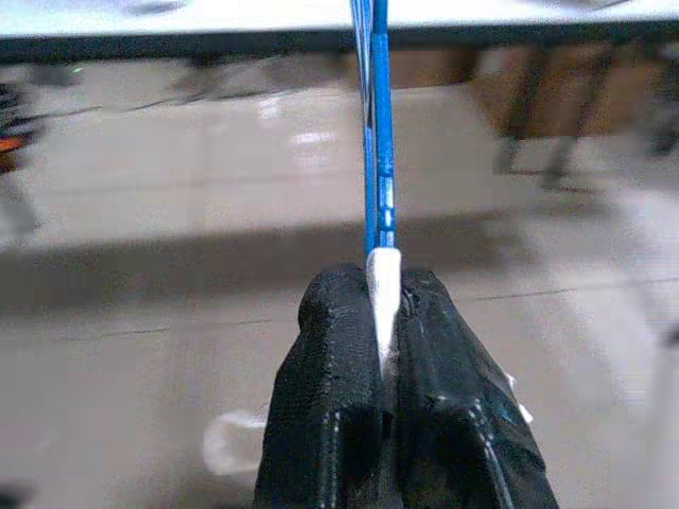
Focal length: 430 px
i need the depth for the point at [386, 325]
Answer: It's about 73 mm away.
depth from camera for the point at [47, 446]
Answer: 785 mm from the camera.
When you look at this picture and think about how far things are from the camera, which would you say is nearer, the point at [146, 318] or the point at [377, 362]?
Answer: The point at [377, 362] is the nearer one.
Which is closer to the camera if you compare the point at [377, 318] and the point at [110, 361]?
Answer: The point at [377, 318] sits closer.
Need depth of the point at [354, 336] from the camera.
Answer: Estimated at 66 mm.
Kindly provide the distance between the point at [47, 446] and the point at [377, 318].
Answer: Best guess: 960 mm.
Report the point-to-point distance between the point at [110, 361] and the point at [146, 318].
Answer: Around 111 mm, point to point.
